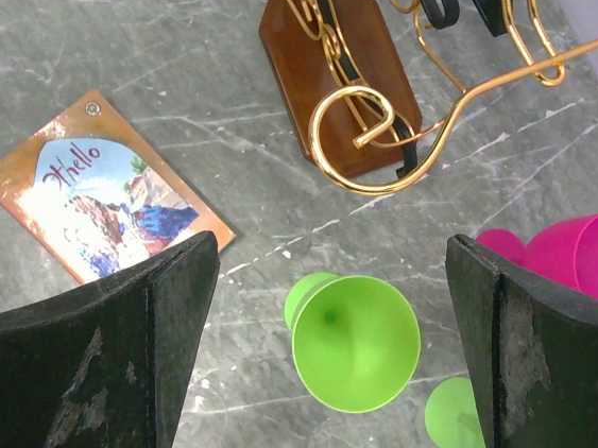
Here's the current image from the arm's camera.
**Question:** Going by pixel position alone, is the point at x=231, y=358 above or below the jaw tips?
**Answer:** The point at x=231, y=358 appears below the jaw tips in the image.

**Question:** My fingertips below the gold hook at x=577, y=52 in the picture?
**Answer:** Yep.

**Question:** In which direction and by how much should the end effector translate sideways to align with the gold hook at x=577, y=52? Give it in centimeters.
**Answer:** That's 11.1 centimetres to the right.

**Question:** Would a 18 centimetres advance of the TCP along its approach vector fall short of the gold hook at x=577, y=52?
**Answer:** nope

